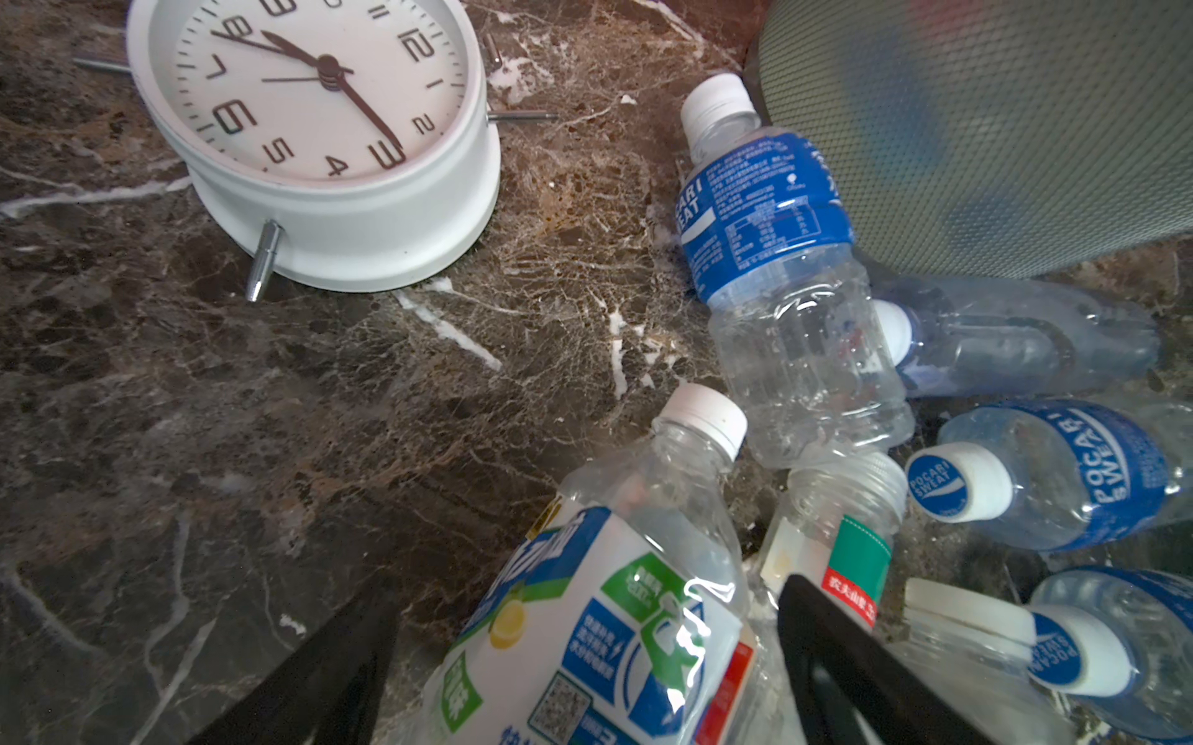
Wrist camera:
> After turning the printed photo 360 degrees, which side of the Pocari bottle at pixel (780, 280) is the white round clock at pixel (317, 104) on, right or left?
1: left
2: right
1: left
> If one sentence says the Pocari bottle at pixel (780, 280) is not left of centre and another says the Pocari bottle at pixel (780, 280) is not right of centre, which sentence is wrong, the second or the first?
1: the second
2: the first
1: the second
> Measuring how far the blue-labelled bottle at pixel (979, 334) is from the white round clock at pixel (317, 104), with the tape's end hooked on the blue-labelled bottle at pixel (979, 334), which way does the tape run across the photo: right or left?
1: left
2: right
1: left
